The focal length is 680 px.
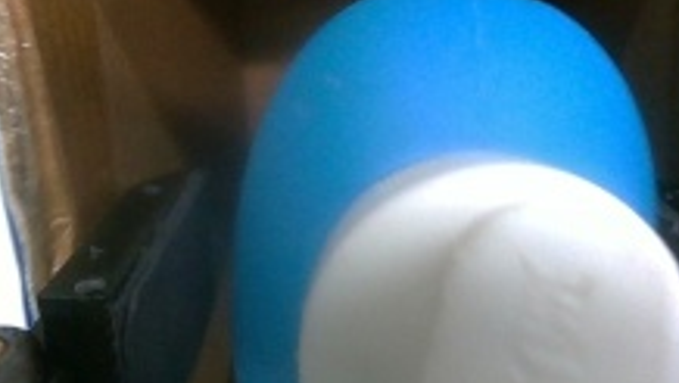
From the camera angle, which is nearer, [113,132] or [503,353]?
[503,353]

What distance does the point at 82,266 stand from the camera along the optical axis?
0.073m

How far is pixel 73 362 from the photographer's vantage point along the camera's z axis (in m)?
0.067

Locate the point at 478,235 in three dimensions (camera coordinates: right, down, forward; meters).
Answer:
(0.012, 0.004, 0.060)

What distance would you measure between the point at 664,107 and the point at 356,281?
0.209 ft

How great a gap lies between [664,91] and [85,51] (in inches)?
3.55

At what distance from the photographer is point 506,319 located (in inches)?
2.37

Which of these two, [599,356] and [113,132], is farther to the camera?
[113,132]

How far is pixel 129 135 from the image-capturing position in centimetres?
9.8

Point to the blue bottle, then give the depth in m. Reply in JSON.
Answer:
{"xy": [443, 266], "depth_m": 0.061}

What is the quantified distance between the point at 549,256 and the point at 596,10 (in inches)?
3.28

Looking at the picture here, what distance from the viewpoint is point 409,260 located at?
6.1cm

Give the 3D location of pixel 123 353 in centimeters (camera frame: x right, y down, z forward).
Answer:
(-2.2, 1.6, 6.8)

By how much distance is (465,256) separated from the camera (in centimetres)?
6.0

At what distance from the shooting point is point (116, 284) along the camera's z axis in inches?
2.70

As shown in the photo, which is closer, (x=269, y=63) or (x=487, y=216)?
(x=487, y=216)

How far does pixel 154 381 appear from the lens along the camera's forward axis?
0.245 feet
